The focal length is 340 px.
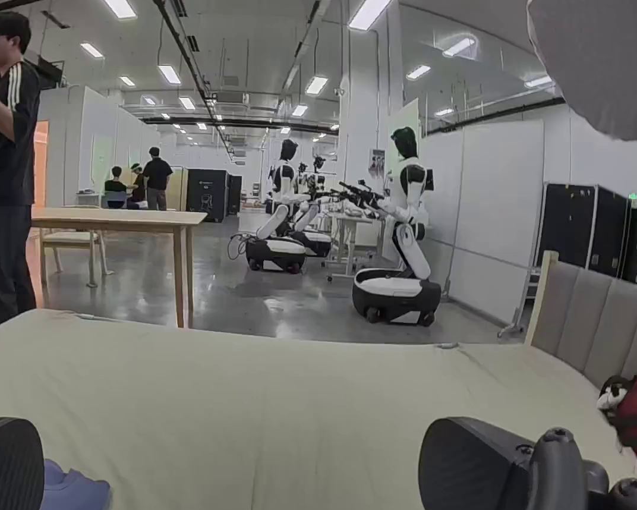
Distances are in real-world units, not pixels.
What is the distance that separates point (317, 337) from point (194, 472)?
178.3 cm

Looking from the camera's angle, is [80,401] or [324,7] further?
[324,7]

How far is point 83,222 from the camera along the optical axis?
1.500 meters

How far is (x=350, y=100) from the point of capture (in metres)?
5.653

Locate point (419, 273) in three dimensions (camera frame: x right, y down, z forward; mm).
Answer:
(826, 148, 2714)

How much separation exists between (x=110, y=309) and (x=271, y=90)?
7.565 metres

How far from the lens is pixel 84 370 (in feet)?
2.187

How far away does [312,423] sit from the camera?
0.671 m

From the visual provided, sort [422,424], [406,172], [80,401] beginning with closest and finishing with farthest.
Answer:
1. [80,401]
2. [422,424]
3. [406,172]

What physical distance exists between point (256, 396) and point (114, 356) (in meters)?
0.411

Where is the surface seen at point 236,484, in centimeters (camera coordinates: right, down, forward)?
(-11.4, 37.9, 46.3)

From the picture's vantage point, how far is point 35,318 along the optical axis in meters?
0.857

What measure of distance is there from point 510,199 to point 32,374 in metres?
3.295

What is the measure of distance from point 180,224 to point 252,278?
198.6 cm

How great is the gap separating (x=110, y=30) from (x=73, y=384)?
8.345 m

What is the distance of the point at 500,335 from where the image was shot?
2.572 m

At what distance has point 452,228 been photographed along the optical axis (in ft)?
11.255

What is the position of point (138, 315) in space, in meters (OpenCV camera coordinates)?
(-1.264, 0.445, 2.138)

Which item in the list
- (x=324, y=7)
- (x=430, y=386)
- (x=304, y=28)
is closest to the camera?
(x=430, y=386)

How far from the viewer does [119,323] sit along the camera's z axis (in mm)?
978

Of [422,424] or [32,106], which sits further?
[32,106]

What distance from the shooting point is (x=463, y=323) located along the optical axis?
2.806 metres

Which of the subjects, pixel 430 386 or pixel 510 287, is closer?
pixel 430 386
